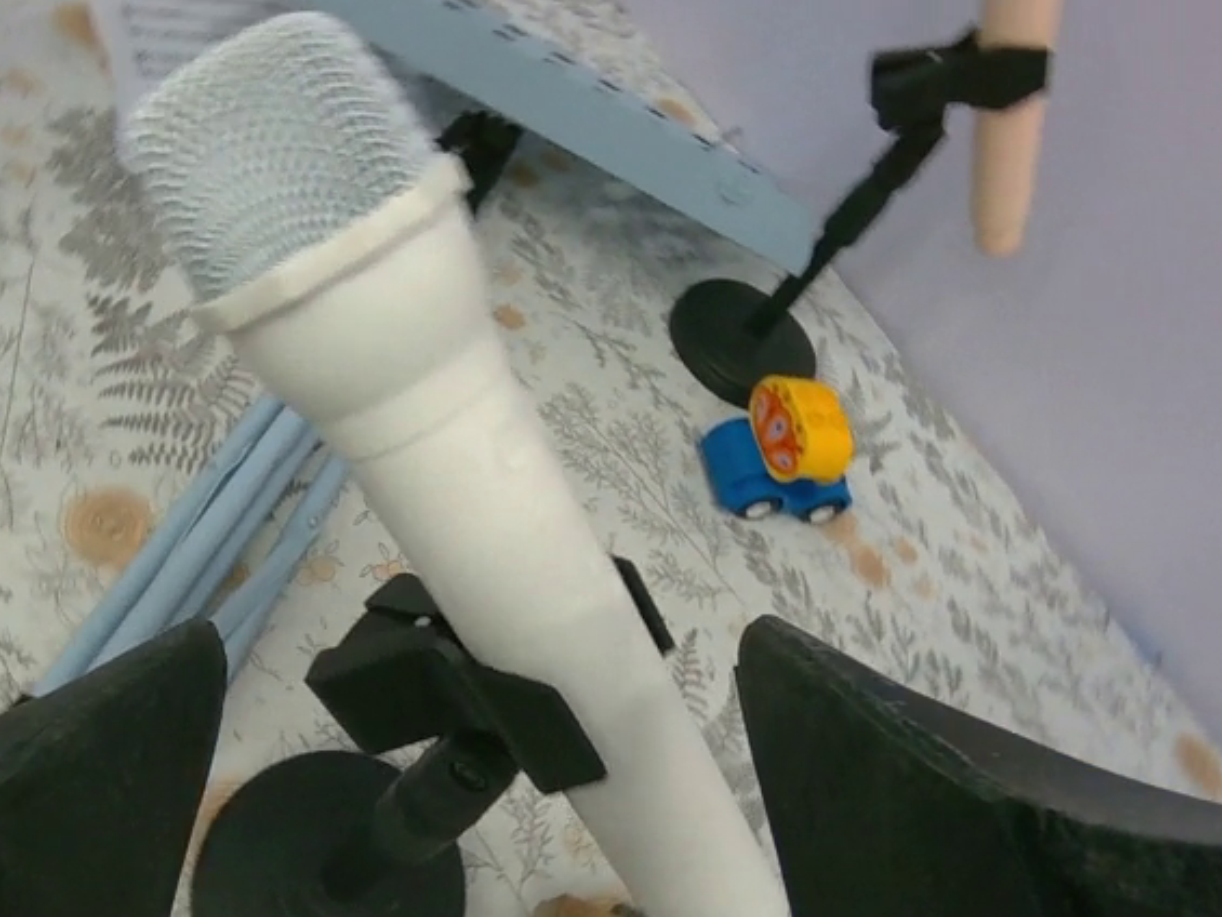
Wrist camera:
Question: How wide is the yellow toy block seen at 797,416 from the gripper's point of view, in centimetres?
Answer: My estimate is 5.2 cm.

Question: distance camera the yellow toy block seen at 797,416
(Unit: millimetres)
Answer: It's 519 mm away.

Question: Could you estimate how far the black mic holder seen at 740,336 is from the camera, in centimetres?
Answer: Its depth is about 62.8 cm.

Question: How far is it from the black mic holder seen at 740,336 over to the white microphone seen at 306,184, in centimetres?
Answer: My estimate is 53.9 cm.

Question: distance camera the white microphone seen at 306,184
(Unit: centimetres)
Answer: The camera is 13.1 cm from the white microphone seen at 306,184.

